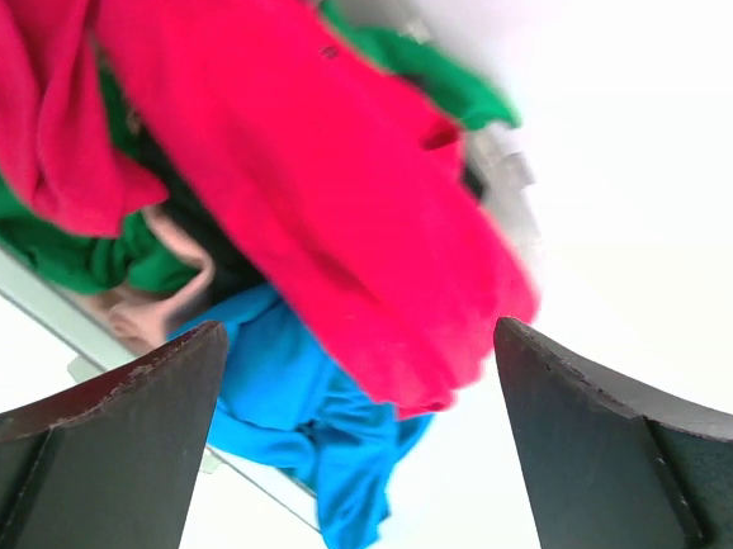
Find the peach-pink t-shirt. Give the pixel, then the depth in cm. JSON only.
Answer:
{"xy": [143, 315], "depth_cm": 22.9}

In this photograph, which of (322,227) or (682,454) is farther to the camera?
(322,227)

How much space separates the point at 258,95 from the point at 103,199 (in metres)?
0.075

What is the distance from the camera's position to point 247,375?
21.9cm

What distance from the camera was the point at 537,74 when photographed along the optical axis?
0.356m

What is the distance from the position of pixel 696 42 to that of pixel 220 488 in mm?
410

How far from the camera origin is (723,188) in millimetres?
343

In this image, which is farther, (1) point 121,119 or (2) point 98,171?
(1) point 121,119

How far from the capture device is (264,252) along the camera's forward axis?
213 mm

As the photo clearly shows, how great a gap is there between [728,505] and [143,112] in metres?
0.223

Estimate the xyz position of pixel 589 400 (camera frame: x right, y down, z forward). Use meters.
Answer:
(0.040, 0.022, 0.088)

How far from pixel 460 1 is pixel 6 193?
0.307 metres

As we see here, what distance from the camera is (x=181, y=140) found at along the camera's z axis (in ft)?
0.677

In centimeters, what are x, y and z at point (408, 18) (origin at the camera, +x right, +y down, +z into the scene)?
(3.1, -18.5, 35.6)

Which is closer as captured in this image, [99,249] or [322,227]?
[322,227]

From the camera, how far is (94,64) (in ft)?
0.630

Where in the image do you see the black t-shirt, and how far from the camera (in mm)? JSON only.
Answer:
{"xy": [199, 226], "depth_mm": 224}

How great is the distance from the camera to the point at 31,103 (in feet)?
0.599

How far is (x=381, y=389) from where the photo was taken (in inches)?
9.63
